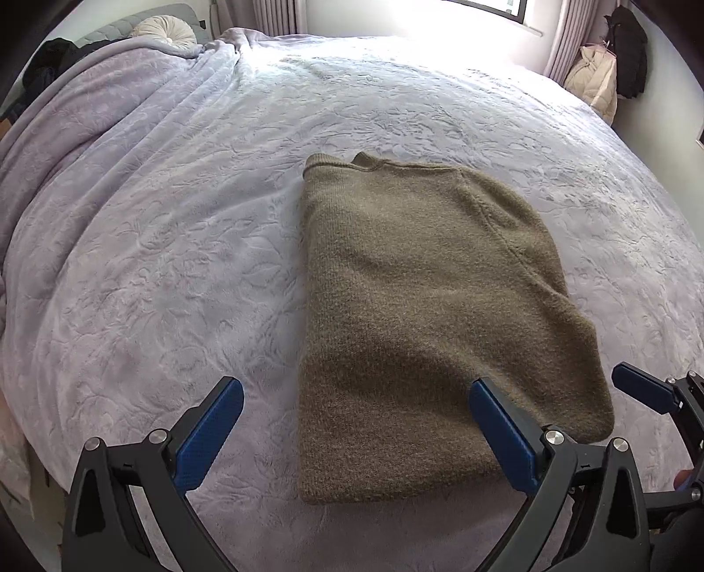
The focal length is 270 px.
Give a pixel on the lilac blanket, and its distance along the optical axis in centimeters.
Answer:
(154,263), 21.8 centimeters

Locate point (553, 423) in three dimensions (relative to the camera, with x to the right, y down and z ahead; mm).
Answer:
(116, 72, 114)

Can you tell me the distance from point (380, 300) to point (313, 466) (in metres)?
0.093

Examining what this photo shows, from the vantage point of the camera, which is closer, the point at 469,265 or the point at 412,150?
the point at 469,265

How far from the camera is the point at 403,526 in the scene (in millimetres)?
124

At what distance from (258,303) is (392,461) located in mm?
145

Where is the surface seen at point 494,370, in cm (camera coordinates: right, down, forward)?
(7.7, 3.9, 13.2)

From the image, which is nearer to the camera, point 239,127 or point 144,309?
point 144,309

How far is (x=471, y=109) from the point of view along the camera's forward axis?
39.9 cm

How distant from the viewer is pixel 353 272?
0.520ft

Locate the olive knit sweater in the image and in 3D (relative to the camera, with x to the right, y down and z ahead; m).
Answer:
[422,317], at (0.037, 0.010, 0.142)

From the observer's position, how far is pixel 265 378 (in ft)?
0.553

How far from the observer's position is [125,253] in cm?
22.8

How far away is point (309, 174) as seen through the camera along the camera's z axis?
24.2 centimetres

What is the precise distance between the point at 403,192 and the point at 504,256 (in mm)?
103

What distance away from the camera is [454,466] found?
10.4 centimetres

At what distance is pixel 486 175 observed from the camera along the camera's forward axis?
0.742 ft

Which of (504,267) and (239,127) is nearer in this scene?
(504,267)

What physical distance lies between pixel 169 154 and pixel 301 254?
0.364m
